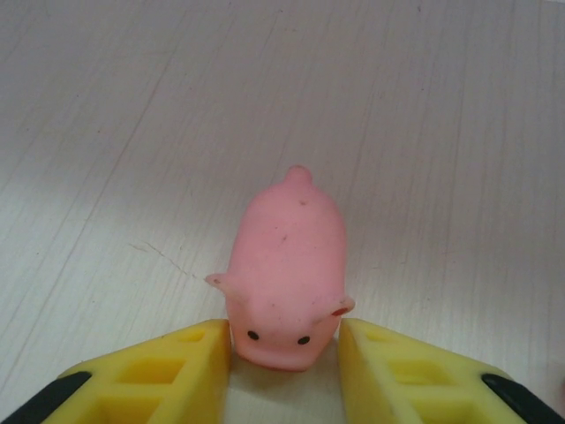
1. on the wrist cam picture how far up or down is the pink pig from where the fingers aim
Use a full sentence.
In the gripper frame, the vertical correction needed to align with the pink pig is 2.9 centimeters up.
